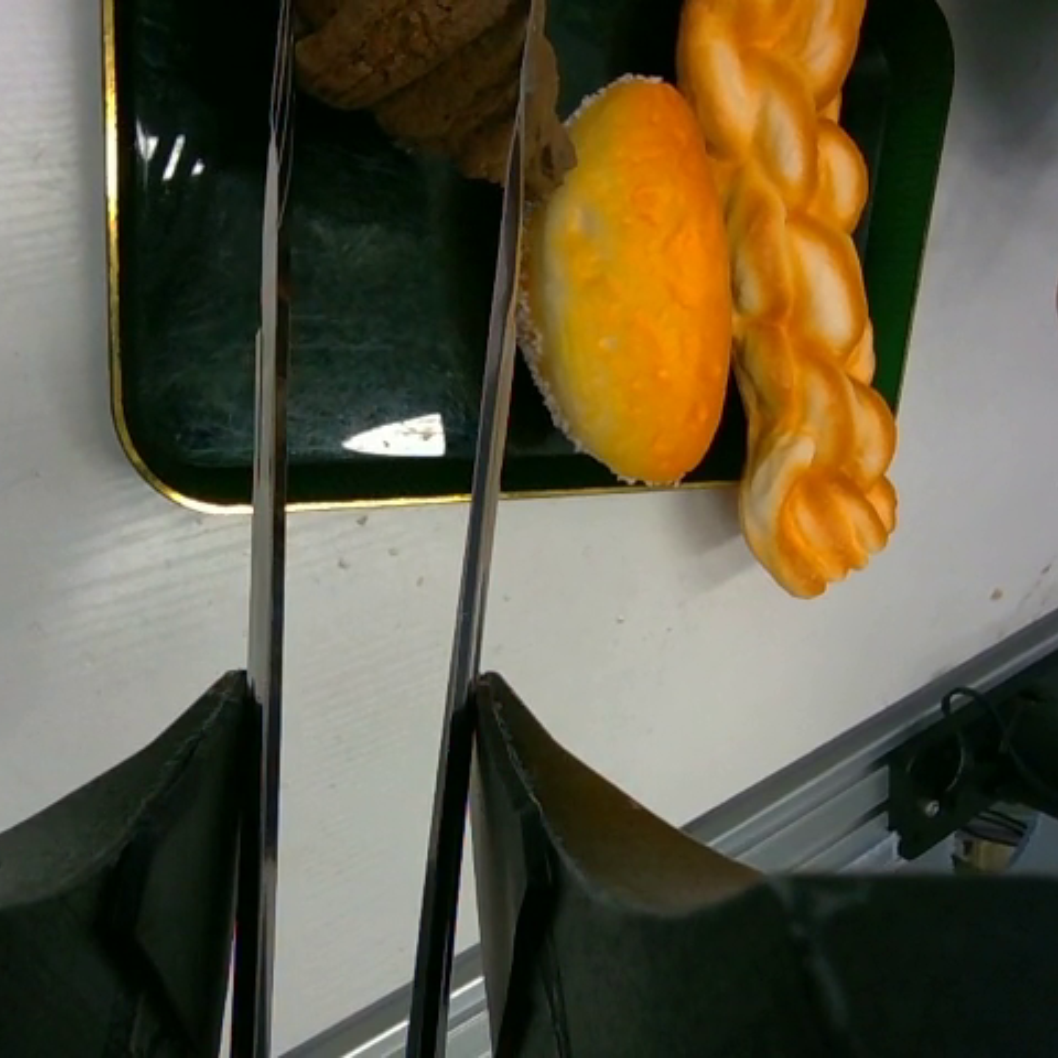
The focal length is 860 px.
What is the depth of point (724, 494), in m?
0.354
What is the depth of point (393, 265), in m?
0.261
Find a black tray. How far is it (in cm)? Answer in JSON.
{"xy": [393, 232], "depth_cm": 25.9}
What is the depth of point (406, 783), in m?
0.311
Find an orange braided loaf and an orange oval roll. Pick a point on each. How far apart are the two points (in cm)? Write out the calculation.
Orange braided loaf: pixel (765, 65), depth ≈ 27.4 cm
Orange oval roll: pixel (622, 296), depth ≈ 24.3 cm
Gap in the image plane ≈ 10.0 cm
Depth gap = 27.4 − 24.3 = 3.1 cm
Distance = √(gap in the image plane² + depth gap²) = √(10.0² + 3.1²) = 10.5 cm
